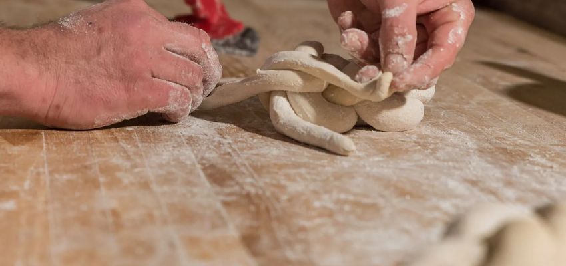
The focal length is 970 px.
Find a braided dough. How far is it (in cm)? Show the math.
Location: (322, 97)
Opposite edges: (218, 87), (422, 111)
Size in pixels = √((422 − 218)² + (111 − 87)²) = 205 px
True size ≈ 22.0 cm
Depth = focal length × true size ÷ size in pixels = 970 × 22.0 ÷ 205 = 104.1 cm
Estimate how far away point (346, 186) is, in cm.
92.1
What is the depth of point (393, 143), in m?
1.029
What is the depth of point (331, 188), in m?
0.915
